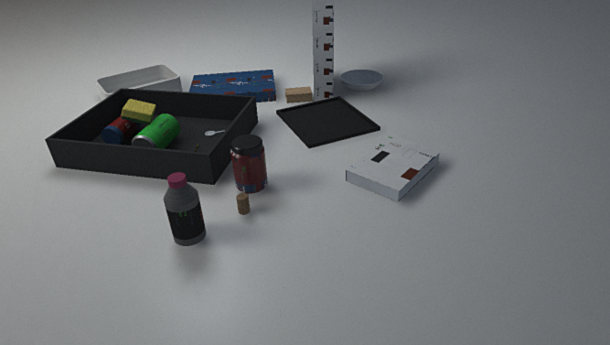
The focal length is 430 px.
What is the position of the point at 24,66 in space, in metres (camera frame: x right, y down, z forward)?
(-1.077, -0.407, 1.622)

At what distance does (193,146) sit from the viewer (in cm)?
104.9

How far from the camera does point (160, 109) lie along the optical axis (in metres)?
1.197

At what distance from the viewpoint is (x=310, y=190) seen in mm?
885

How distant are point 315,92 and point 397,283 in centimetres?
71.0

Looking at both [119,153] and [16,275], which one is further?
[119,153]

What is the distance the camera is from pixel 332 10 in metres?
1.115

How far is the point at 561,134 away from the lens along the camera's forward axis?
3.431 ft

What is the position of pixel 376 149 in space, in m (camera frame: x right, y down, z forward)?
(0.159, -0.051, 0.957)

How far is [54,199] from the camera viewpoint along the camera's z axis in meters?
0.890

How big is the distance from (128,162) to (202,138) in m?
0.206

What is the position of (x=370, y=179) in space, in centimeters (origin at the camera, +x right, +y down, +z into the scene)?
(13.2, 1.4, 86.1)

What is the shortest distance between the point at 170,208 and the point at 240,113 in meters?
0.380

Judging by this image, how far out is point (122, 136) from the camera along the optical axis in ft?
3.441

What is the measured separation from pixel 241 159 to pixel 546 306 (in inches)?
21.99

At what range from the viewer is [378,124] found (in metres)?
1.095

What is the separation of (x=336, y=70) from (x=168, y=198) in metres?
0.904

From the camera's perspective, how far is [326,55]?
1.182 m
